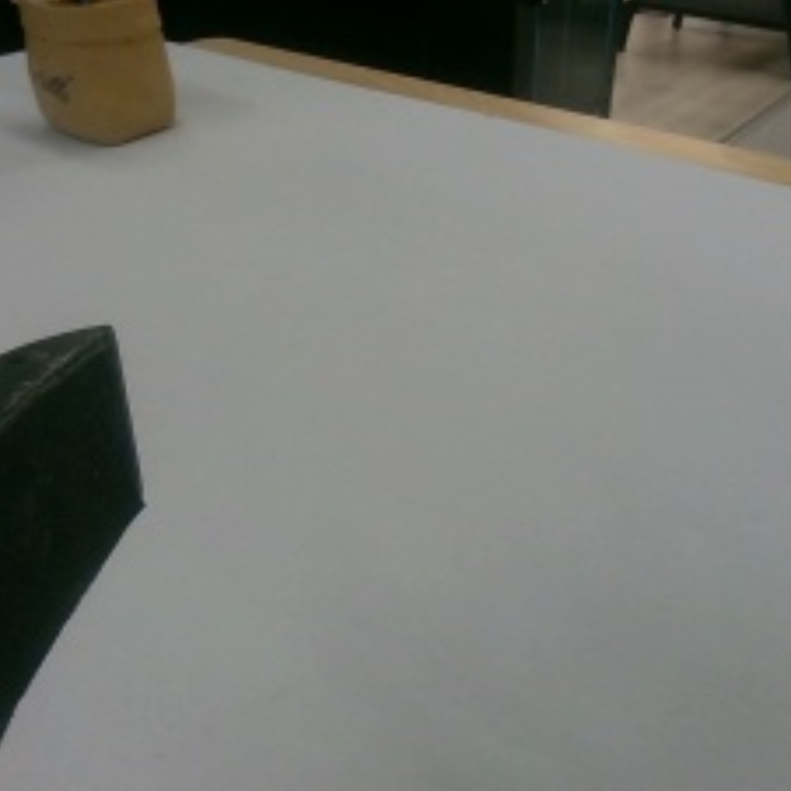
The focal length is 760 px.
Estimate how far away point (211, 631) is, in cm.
18.3
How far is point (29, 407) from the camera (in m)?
0.074
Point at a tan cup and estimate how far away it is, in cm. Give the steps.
Pixel: (96, 43)
Endpoints: (87, 6), (113, 140)
Size in the image = √((113 - 87)² + (140 - 6)²) = 136 px
Real size ≈ 7.1 cm
Depth = focal length · real size / size in the image = 760 · 7.1 / 136 = 39.7 cm
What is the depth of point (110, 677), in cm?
17.4
